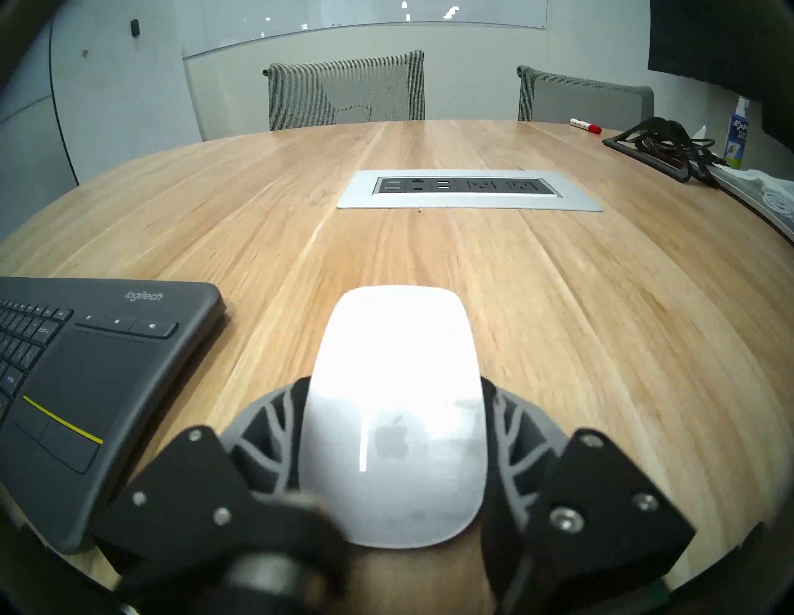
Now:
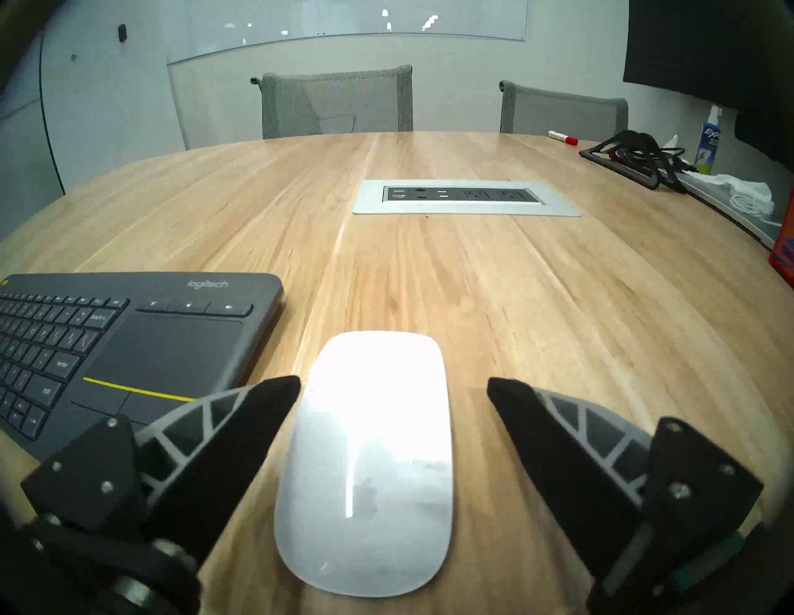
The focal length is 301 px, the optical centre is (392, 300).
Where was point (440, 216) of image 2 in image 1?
[435, 210]
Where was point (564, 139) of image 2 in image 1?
[586, 127]
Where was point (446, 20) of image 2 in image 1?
[466, 10]
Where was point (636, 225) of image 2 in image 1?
[666, 222]
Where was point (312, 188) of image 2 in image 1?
[301, 180]
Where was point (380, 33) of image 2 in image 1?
[398, 22]
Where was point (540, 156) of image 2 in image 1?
[559, 144]
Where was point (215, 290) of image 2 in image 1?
[147, 304]
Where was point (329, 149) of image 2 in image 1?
[331, 140]
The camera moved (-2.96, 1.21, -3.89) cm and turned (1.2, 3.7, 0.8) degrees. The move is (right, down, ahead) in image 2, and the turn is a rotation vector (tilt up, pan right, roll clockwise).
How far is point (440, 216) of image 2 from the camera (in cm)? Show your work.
In image 1: (435, 210)
Lens distortion: small
With the camera's turn undone = (435, 210) rotated by (-1.2, -3.7, -0.8) degrees = (414, 217)
Parallax in x = 414 - 440 = -26 px
Pixels from centre = 414 - 392 = 22 px
Depth = (focal length · move right - pixels from centre · move ahead) / parallax = (301 · (-2.96) - 22 · (-3.89)) / (-26) = (-890.96 - (-85.58)) / (-26) = -805.38 / (-26) = 31.0 cm
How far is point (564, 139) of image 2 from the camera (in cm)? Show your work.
In image 1: (586, 127)
Lens distortion: too large to triangulate
Depth ≈ 73.6 cm
